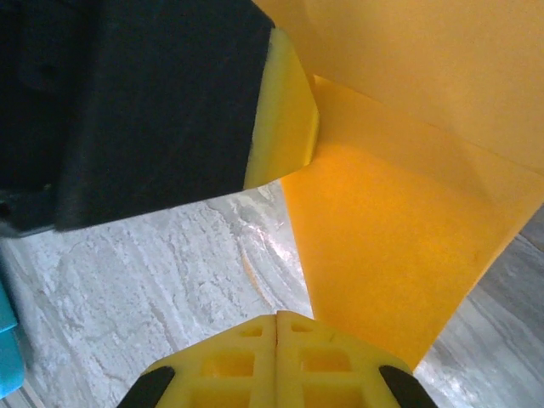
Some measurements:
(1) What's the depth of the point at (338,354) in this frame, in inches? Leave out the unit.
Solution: 2.8
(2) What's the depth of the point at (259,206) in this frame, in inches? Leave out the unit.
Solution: 4.6
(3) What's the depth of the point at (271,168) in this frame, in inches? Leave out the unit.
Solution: 3.0
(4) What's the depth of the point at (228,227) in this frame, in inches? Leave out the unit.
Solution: 4.9
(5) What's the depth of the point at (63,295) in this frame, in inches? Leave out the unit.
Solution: 7.3
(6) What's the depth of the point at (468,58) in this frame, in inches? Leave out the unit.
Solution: 3.3
